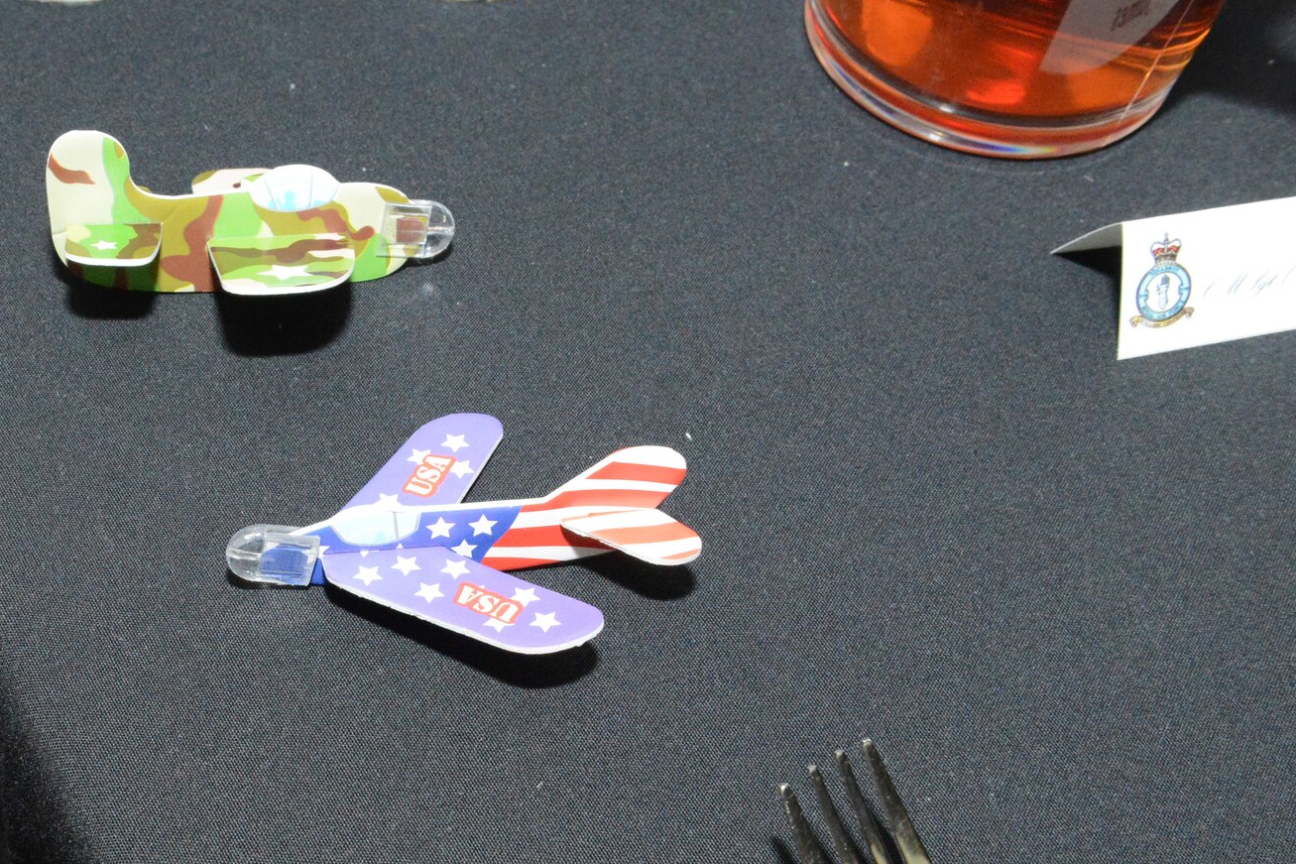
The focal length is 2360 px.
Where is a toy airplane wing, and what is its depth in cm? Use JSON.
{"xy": [466, 598], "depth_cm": 54.4}
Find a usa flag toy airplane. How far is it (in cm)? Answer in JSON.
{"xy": [476, 541], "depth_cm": 55.8}
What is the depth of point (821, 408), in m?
0.598
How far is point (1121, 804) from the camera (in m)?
0.533
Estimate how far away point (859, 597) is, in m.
0.564
